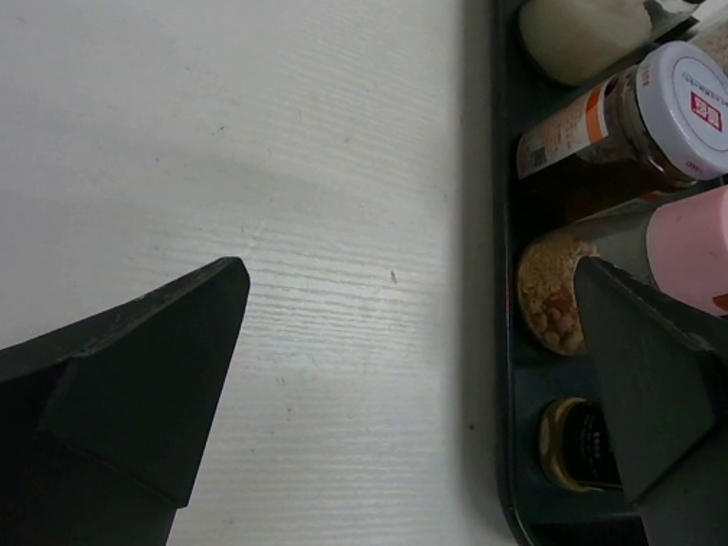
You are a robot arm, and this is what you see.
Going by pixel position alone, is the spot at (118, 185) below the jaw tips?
No.
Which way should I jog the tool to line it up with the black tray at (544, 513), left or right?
Right.
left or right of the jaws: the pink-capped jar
Right.
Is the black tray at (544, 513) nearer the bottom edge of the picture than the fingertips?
Yes.
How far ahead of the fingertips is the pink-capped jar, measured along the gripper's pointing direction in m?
Around 0.030 m.
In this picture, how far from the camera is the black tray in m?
Around 0.247 m.
